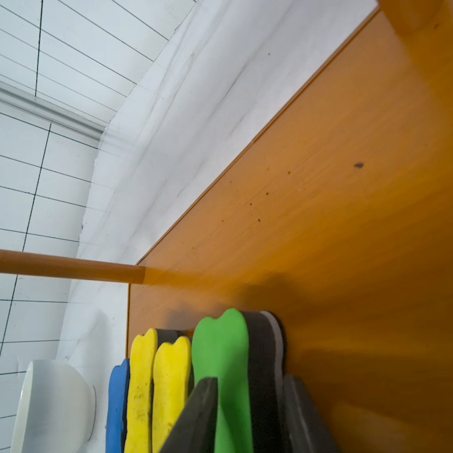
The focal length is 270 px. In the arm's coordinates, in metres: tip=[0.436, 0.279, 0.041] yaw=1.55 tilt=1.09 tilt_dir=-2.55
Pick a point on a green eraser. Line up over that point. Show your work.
Green eraser: at (221, 351)
Going straight down, the gripper lands at: (251, 391)
Gap right in the picture ≈ -0.009 m
Gap up in the picture ≈ 0.012 m
Picture right, in the arm's axes = (cos(yaw), sin(yaw)) = (cos(1.55), sin(1.55)) = (0.021, 1.000)
Picture up, in the arm's axes = (-sin(yaw), cos(yaw)) = (-1.000, 0.021)
Move = gap right * picture right + gap up * picture up = -0.009 * (0.021, 1.000) + 0.012 * (-1.000, 0.021) = (-0.012, -0.009) m
New position = tip + move = (0.436, 0.279) + (-0.012, -0.009) = (0.424, 0.270) m
Distance to move = sqrt((-0.012)^2 + (-0.009)^2) = 0.015 m
Lined up to begin with (within 0.02 m)? 0.015 < 0.02, so yes
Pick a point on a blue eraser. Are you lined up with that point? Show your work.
Blue eraser: at (115, 412)
Going straight down, the gripper lands at: (251, 391)
Gap right in the picture ≈ -0.125 m
Gap up in the picture ≈ -0.025 m
Picture right, in the arm's axes = (cos(yaw), sin(yaw)) = (cos(1.55), sin(1.55)) = (0.021, 1.000)
Picture up, in the arm's axes = (-sin(yaw), cos(yaw)) = (-1.000, 0.021)
Move = gap right * picture right + gap up * picture up = -0.125 * (0.021, 1.000) + (-0.025) * (-1.000, 0.021) = (0.022, -0.126) m
New position = tip + move = (0.436, 0.279) + (0.022, -0.126) = (0.458, 0.153) m
Distance to move = sqrt(0.022^2 + (-0.126)^2) = 0.128 m
Lined up (within 0.02 m)? 0.128 >= 0.02, so no
